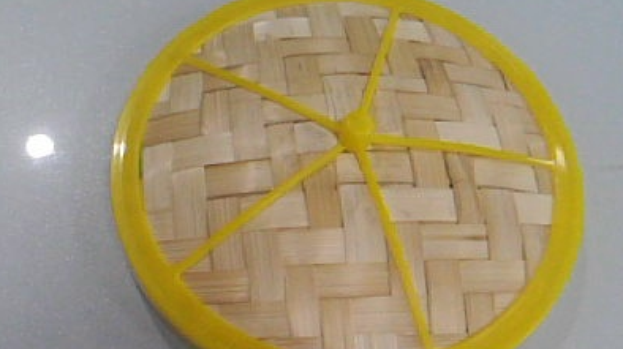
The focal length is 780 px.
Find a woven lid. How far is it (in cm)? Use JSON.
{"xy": [348, 187], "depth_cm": 34.2}
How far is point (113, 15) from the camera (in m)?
0.42
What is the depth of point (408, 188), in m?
0.34
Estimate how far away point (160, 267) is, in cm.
33.9
